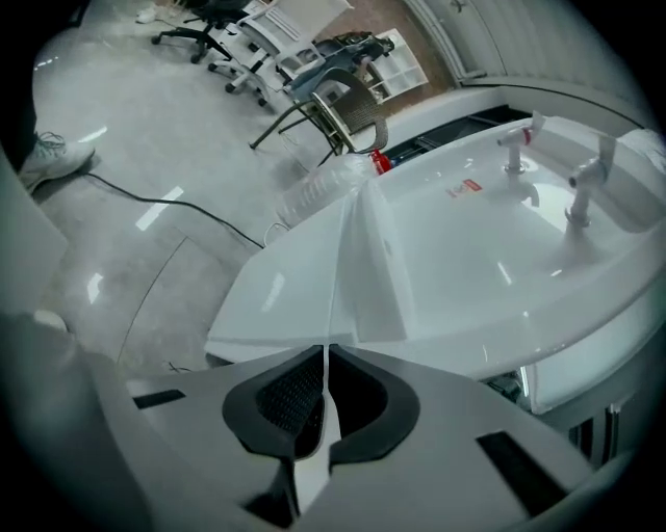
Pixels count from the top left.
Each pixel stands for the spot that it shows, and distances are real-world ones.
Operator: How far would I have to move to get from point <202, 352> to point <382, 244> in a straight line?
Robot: Approximately 465 mm.
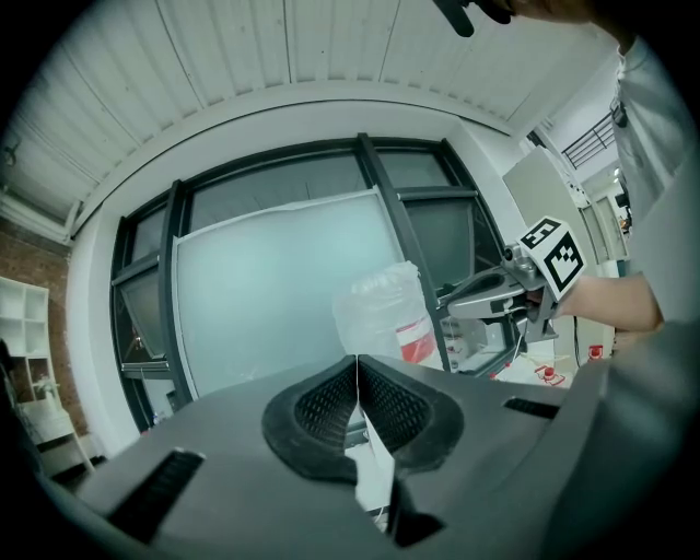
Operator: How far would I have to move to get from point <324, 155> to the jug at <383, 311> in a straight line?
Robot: Approximately 1499 mm.
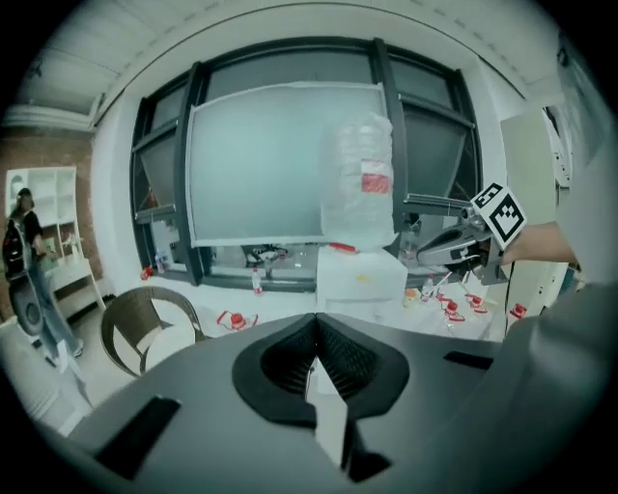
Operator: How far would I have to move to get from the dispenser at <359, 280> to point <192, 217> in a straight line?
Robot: Approximately 1410 mm.
